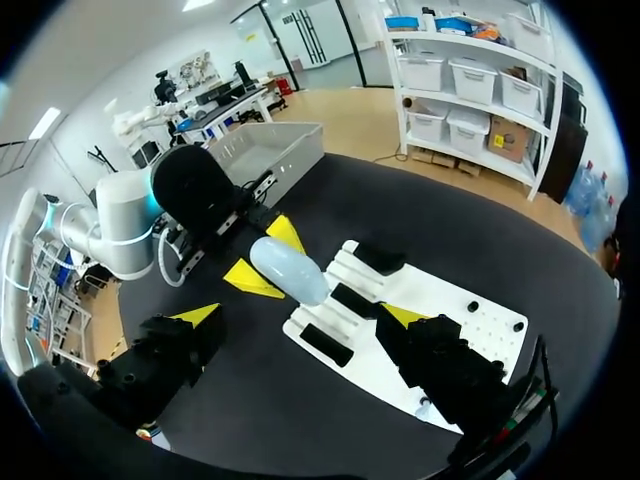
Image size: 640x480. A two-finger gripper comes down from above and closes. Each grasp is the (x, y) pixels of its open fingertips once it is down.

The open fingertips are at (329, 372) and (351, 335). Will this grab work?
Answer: Yes

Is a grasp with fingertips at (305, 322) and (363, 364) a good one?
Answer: Yes

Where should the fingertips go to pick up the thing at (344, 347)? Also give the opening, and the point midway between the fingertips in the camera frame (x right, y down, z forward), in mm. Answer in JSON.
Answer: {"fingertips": [[318, 361], [340, 331]], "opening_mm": 43, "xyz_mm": [25, 127, 212]}

